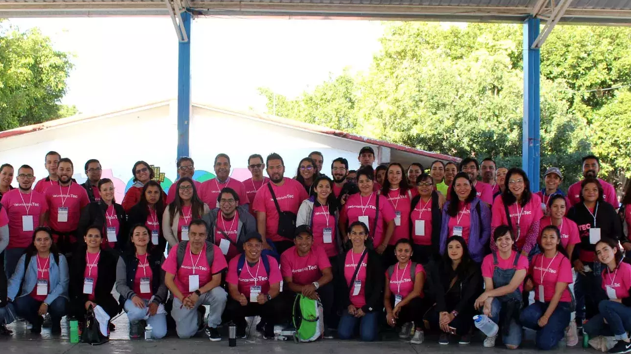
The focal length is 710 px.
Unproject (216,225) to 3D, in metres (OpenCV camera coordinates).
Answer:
(-0.96, 0.47, 6.84)

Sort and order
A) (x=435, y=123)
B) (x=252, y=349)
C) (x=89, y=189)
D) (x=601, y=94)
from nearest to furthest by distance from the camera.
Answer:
(x=252, y=349), (x=89, y=189), (x=435, y=123), (x=601, y=94)

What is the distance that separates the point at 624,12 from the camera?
1093 cm

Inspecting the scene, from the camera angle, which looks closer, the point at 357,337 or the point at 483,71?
the point at 357,337

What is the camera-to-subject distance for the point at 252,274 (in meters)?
6.48

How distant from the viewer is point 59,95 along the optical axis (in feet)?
90.7

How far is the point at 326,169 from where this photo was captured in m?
15.6

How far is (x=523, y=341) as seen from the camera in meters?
6.49

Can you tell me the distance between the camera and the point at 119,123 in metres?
15.5

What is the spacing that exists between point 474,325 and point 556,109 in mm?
17311

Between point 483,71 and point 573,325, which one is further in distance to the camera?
point 483,71

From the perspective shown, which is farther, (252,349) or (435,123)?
(435,123)

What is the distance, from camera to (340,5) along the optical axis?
10.6 meters

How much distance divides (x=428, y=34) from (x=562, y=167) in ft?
37.7

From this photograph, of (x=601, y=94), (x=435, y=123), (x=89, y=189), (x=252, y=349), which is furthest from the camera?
(x=601, y=94)

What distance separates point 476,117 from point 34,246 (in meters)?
17.2

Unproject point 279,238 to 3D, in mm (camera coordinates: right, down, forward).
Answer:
(-353, 615, 7011)

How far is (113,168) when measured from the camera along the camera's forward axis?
15.4 metres

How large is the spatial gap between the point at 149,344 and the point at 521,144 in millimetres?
18181

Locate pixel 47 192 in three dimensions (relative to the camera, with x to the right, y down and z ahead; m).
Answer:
(-2.67, 0.15, 7.01)

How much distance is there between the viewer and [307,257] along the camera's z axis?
21.8 feet

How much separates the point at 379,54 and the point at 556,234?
2689cm

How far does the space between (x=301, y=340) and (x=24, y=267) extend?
267 centimetres
